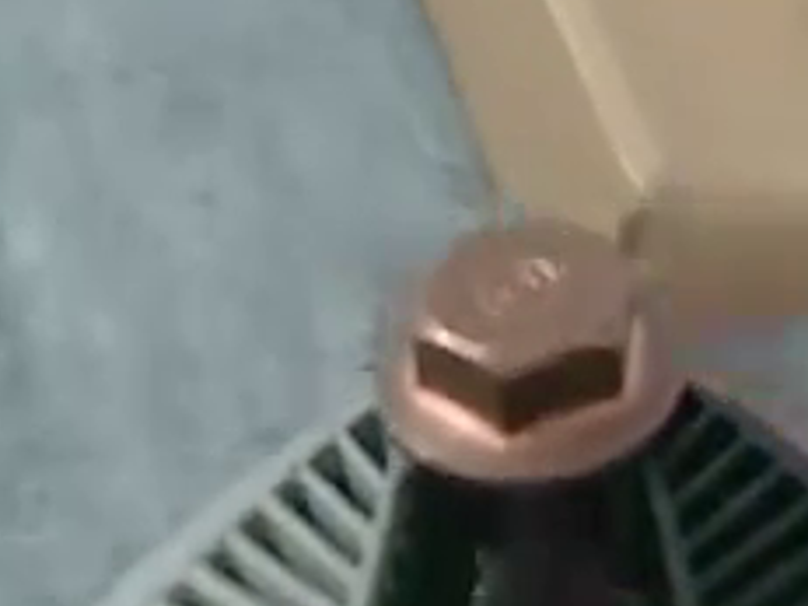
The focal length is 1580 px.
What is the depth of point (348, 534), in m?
0.106
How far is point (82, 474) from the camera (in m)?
0.187
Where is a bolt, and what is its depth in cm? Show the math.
Location: (522, 348)
Endpoints: (392, 419), (649, 298)
Apparent size = √((649 − 392)² + (419 − 298)²) = 284 px
Actual size ≈ 2.1 cm
Depth = focal length × actual size / apparent size = 1580 × 2.1 / 284 = 11.7 cm
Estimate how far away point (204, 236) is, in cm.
21.2
